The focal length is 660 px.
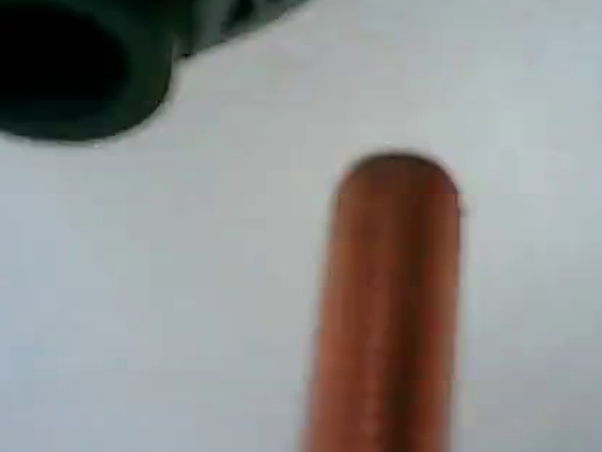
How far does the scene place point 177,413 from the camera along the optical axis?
0.22m

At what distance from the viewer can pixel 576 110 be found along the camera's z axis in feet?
0.86

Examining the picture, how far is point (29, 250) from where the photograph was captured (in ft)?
0.80

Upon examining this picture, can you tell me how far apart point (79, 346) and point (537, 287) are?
0.17 metres

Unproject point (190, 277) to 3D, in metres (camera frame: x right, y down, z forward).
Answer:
(-0.042, 0.019, 0.249)

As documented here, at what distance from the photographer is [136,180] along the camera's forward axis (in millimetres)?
268

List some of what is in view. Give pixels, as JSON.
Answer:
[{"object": "black sleeve", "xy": [38, 54]}]

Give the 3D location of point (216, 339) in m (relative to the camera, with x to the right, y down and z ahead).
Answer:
(-0.030, 0.041, 0.237)

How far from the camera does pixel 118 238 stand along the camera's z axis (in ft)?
0.83

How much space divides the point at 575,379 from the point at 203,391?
0.455ft

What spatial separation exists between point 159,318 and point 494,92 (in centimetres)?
16.0

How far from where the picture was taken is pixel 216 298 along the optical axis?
0.807 feet

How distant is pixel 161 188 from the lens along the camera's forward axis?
0.880 ft

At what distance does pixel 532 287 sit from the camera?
25.7cm
